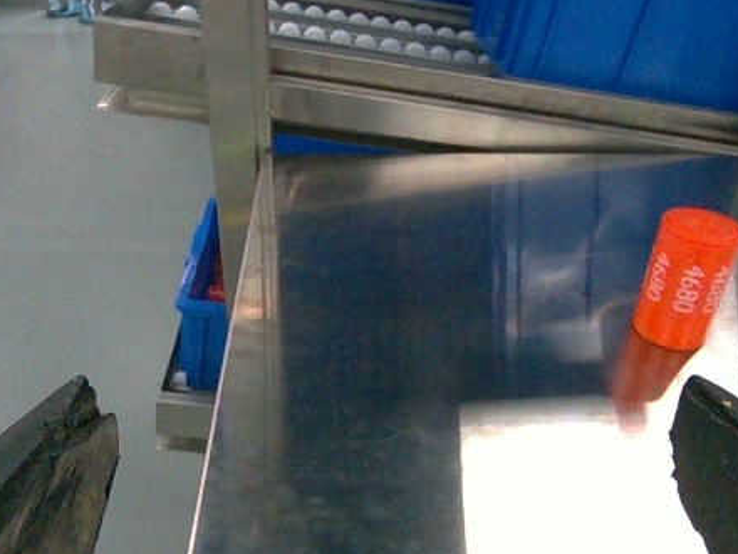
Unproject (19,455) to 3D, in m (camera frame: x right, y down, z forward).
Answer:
(-0.041, 0.021, 0.077)

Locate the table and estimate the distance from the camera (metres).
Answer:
(351, 323), 0.475 metres

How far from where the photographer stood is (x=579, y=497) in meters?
0.36

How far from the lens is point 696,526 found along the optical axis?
102mm

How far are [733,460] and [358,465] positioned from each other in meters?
0.29

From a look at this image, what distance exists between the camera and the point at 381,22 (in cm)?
108.2

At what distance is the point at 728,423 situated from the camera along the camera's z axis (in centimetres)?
9.1

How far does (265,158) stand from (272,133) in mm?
41

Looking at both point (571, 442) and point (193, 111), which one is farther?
point (193, 111)

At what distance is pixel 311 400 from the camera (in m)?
0.41

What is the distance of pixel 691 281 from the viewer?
43.0 centimetres

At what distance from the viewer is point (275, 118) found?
0.72 m

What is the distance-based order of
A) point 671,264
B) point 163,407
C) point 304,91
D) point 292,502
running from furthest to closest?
point 163,407, point 304,91, point 671,264, point 292,502

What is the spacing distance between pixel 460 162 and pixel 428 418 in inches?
15.40

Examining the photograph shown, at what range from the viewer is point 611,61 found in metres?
0.81

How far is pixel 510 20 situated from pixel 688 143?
258mm

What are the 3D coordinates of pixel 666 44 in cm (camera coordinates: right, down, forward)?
(34.8, -27.4, 79.4)

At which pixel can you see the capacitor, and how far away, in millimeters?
(685,277), 431 millimeters

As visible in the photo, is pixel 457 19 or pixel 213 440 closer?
pixel 213 440
